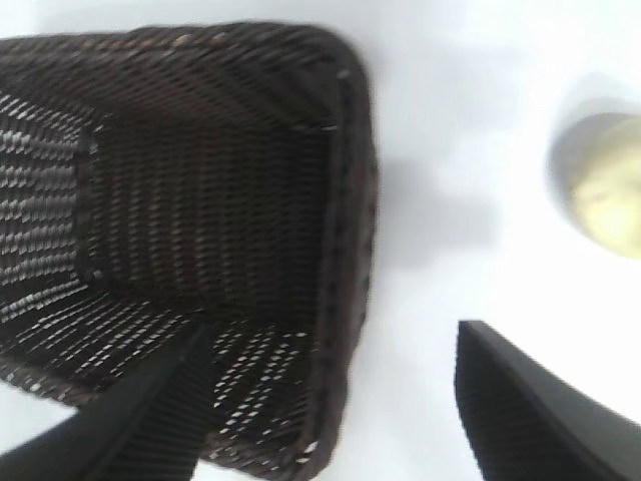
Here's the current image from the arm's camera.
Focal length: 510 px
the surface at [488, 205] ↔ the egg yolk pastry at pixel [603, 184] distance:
2.6 inches
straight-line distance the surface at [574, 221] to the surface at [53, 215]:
13.4 inches
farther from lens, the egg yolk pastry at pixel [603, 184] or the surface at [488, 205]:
The surface at [488, 205]
